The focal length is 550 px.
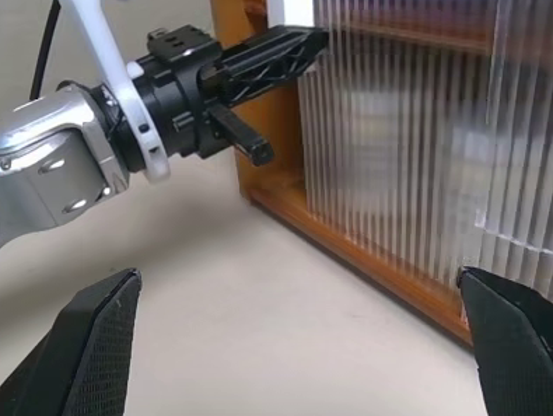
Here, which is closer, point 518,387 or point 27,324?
point 518,387

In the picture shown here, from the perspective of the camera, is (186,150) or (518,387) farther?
(186,150)

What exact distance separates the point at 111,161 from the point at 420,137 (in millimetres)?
151

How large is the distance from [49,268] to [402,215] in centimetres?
25.5

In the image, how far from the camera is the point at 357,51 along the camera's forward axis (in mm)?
285

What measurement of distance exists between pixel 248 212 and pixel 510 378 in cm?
36.3

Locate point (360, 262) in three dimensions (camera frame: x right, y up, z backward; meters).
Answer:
(0.052, -0.034, -0.342)

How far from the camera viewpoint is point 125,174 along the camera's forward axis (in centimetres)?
27.9

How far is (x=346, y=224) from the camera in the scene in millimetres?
356

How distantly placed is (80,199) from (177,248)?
0.145 metres

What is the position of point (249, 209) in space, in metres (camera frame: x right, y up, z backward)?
(-0.022, -0.002, -0.447)

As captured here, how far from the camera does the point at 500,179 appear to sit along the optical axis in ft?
0.763

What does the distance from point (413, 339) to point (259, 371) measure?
0.287ft

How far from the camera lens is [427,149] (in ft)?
0.903

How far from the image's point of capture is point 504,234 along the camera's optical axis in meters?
0.240

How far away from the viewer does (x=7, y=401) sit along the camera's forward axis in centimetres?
6.8

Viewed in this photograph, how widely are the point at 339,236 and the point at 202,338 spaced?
0.109m

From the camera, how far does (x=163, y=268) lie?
38.8 cm

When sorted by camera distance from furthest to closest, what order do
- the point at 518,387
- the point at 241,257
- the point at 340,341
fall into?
1. the point at 241,257
2. the point at 340,341
3. the point at 518,387

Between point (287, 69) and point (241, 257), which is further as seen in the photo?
point (241, 257)

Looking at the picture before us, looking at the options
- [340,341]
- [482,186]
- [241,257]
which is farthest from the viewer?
[241,257]

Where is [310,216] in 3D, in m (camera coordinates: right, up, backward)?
(0.023, -0.006, -0.381)

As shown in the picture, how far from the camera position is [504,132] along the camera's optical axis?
0.734ft
